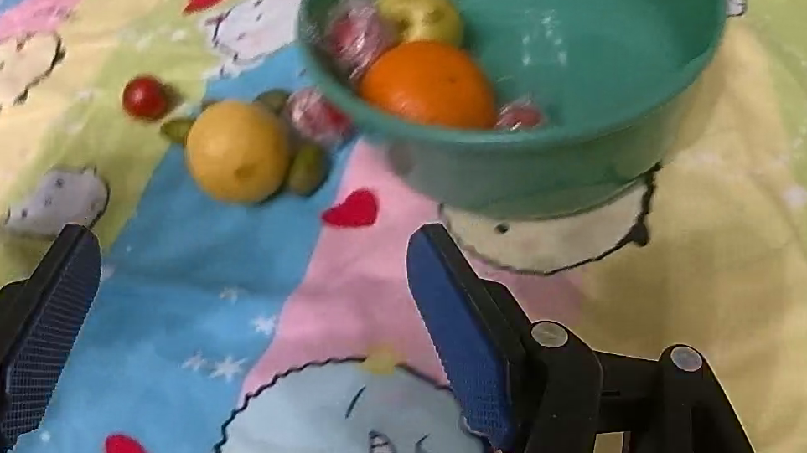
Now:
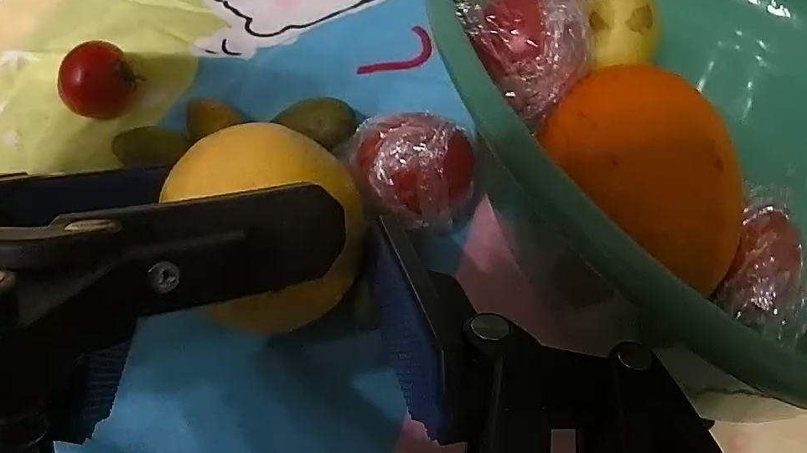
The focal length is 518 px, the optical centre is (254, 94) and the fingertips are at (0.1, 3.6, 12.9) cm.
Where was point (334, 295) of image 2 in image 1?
[277, 181]
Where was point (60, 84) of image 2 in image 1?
[124, 104]
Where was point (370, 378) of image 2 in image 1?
[303, 219]
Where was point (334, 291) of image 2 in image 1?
[276, 179]
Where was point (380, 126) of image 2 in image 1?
[295, 96]
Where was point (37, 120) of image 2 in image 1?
[109, 128]
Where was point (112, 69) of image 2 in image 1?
[158, 91]
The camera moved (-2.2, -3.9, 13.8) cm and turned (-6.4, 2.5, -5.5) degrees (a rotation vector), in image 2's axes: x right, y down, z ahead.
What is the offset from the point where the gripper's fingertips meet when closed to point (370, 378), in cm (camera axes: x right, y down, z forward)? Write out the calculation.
In image 1: (303, 219)
Lens distortion: too large to triangulate
Depth by eye ≈ 11.6 cm
Right of the camera ≈ 3.0 cm
Down from the camera ≈ 7.3 cm
Offset = (right, down, depth) − fingertips = (3.0, 7.3, 11.6) − (0.1, 3.6, 12.9) = (2.9, 3.7, -1.3) cm
Between the fingers? no
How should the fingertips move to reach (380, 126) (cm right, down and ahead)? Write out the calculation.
In image 1: (295, 96)
Lens distortion: small
Without the rotation = (295, 96) rotated by (6.4, -2.5, 5.5) degrees = (275, 41)
Disparity in x = 275 − 380 = -105 px
Pixels from centre = 275 − 254 = 21 px
Depth = (focal length × move right − pixels from centre × move ahead) / disparity = (518 × (-2.2) − 21 × 13.8) / (-105) = (-1139.6 − 289.8) / (-105) = -1429.4 / (-105) = 13.6 cm
Right of the camera = (x − centre x) × depth / focal length = (380 − 254) × 13.6 / 518 = 3.3 cm
Down from the camera = (y − centre y) × depth / focal length = (126 − 94) × 13.6 / 518 = 0.8 cm
Offset = (right, down, depth) − fingertips = (3.3, 0.8, 13.6) − (0.1, 3.6, 12.9) = (3.2, -2.8, 0.7) cm
Between the fingers? no
